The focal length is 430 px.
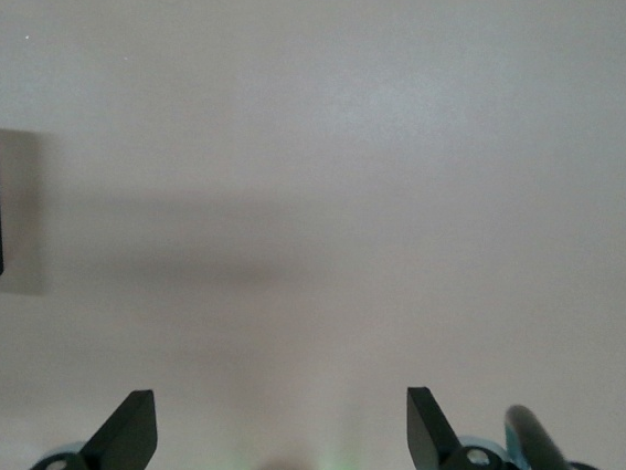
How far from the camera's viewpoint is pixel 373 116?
2.004ft

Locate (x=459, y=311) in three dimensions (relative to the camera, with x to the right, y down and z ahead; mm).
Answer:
(230, 120, 670)

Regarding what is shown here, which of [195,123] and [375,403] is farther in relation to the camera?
[375,403]

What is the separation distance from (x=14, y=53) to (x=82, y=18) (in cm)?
11.2

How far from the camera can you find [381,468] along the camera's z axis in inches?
28.89

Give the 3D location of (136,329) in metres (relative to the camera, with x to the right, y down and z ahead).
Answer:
(-0.286, 0.152, 0.686)

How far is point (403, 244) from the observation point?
649 millimetres

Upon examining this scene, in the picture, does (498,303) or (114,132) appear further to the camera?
(498,303)

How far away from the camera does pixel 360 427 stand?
2.351 feet

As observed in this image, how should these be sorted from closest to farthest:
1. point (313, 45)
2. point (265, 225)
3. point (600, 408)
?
1. point (313, 45)
2. point (265, 225)
3. point (600, 408)

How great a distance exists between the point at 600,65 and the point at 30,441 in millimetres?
1084

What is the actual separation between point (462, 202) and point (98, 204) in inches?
21.51

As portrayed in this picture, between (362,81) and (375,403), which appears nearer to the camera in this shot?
(362,81)

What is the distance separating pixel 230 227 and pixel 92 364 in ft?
1.104

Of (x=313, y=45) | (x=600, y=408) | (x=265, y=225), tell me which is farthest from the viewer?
(x=600, y=408)

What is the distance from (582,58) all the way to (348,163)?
1.153 ft

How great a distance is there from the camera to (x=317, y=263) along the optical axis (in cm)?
65.7

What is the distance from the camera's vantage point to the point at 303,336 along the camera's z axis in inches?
26.91

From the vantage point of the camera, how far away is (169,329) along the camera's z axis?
0.685 m

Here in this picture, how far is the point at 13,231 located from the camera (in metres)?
0.654

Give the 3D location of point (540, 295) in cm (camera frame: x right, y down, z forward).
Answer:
(35.4, 9.5, 66.2)

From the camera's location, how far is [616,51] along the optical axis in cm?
58.7

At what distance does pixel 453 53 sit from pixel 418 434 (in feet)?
1.892
